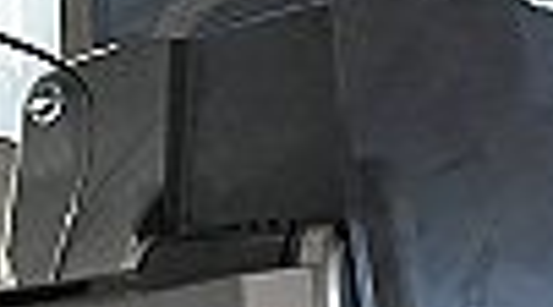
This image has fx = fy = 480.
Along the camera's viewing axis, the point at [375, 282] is 40.0 centimetres out.
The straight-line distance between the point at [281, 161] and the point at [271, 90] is 8.4 centimetres.
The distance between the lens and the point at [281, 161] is 49.0 centimetres.
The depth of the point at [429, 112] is 42.7 centimetres.
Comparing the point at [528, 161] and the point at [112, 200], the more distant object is the point at [112, 200].
